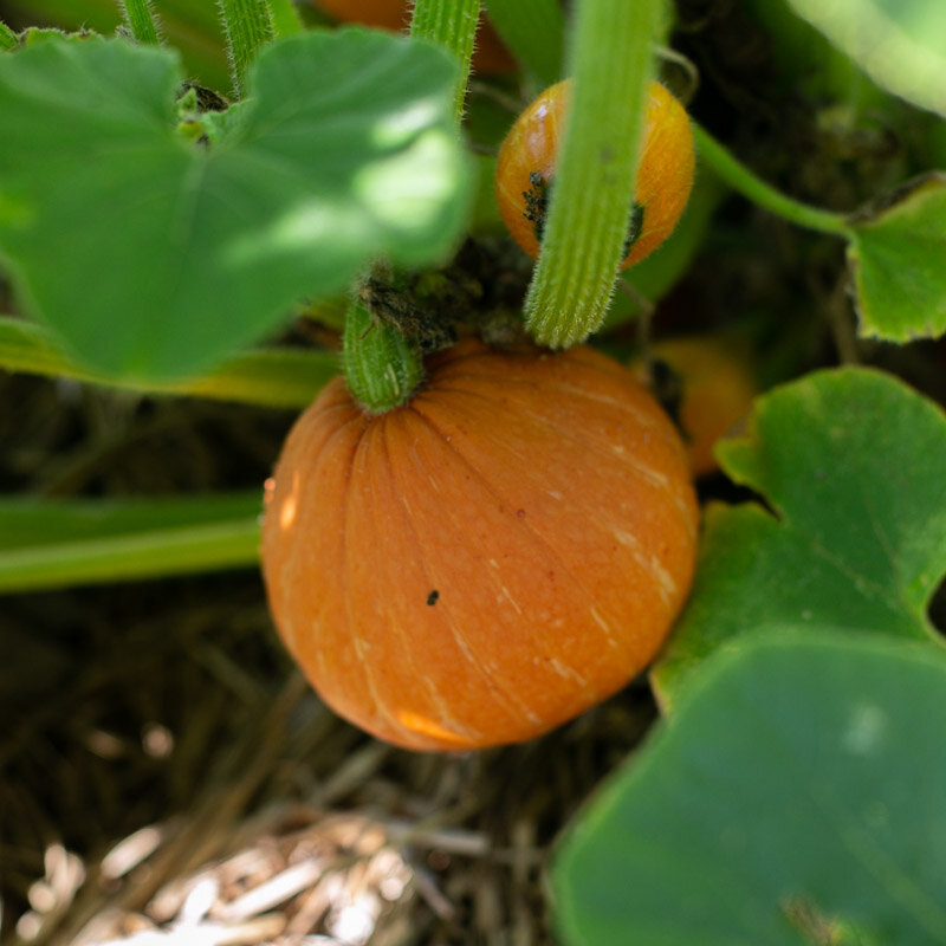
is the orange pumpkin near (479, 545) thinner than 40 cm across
Yes
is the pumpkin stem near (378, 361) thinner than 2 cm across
No
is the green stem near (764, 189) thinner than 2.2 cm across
Yes
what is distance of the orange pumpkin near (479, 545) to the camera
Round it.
Its depth is about 67 cm.
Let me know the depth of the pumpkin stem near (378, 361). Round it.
69 cm from the camera.
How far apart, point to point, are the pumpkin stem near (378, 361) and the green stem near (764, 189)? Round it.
It's about 19 cm.
